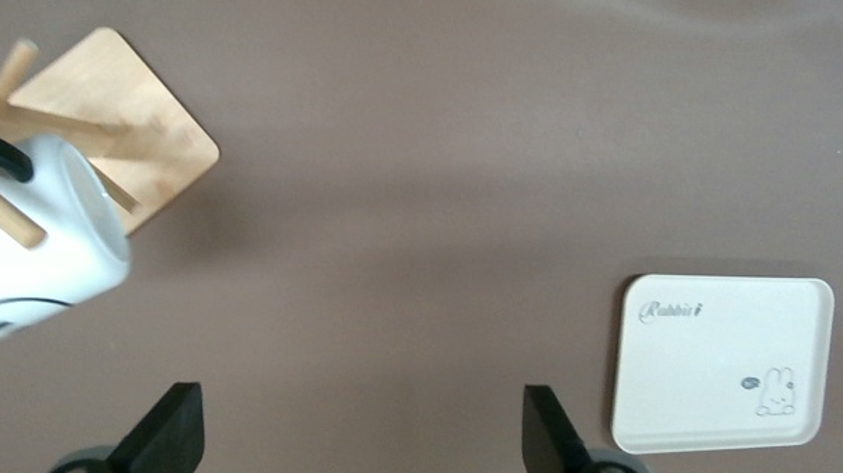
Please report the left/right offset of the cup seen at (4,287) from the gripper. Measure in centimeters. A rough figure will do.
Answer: left: 16
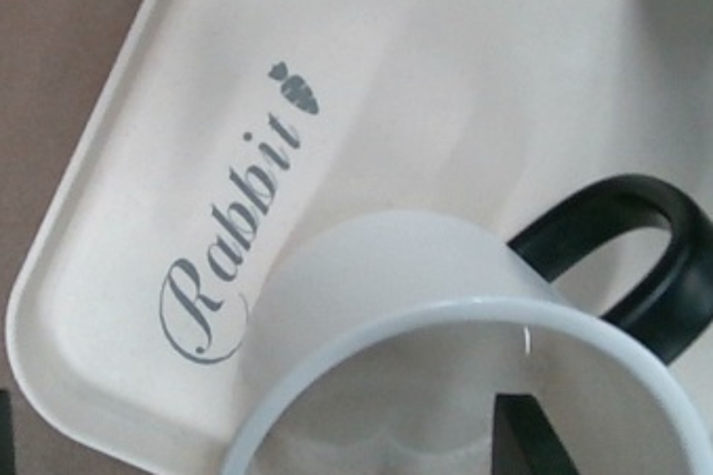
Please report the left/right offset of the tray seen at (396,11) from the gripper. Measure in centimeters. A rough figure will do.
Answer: right: 4
